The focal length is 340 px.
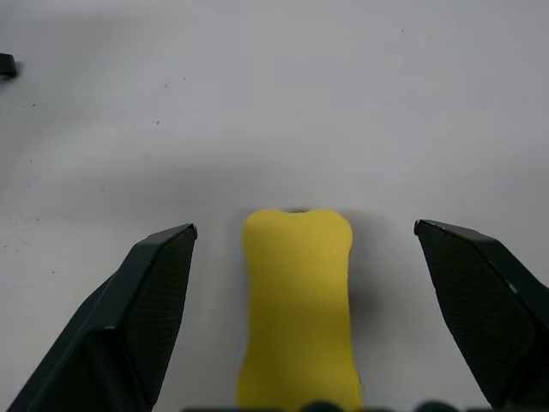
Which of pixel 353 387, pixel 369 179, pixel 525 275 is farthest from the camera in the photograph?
pixel 369 179

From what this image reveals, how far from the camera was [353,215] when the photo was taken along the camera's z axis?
5.09 inches

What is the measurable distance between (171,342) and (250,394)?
0.029 metres

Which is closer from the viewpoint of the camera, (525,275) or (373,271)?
(525,275)

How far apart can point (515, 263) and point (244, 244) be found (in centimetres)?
7.3

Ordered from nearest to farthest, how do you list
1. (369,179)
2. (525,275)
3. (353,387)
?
(525,275), (353,387), (369,179)

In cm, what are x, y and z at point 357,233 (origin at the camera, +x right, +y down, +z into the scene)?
(3.2, 1.0, 12.6)

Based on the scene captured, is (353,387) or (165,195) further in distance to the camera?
(165,195)

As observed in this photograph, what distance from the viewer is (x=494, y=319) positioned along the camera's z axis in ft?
0.225

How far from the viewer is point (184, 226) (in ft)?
0.315

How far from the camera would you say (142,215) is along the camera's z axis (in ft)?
0.433

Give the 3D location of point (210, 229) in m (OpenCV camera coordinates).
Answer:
(-0.022, 0.009, 0.128)

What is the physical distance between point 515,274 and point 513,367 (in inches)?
0.69

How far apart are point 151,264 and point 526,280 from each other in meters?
0.075

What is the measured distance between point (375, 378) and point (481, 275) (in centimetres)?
5.3

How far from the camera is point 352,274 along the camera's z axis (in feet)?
0.393

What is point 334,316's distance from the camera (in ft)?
0.331

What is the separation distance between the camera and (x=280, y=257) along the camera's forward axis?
0.359 ft

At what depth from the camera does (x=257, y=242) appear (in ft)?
0.367

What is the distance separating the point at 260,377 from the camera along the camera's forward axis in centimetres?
9.4

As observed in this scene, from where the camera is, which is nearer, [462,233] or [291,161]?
[462,233]

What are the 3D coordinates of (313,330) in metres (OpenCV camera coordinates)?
(0.013, 0.037, 0.099)
